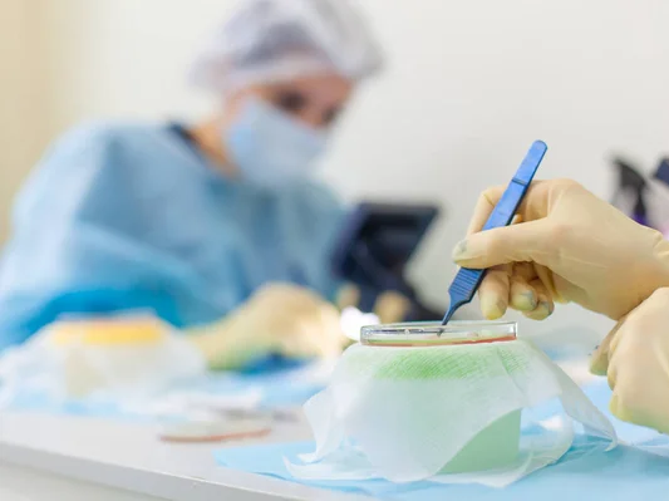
Q1. Does the gap between the lens and the blue surgical scalpel exceed 390 millimetres?
A1. Yes.

Q2. Looking at this photo, what's the depth of the petri dish at 438,333? I need it in millimetres. A rough figure will do.
A2. Roughly 704 millimetres.

Q3. What's the depth to the yellow latex glove at 272,328? I need it in millimetres. A rough figure will do.
A3. Roughly 1461 millimetres.

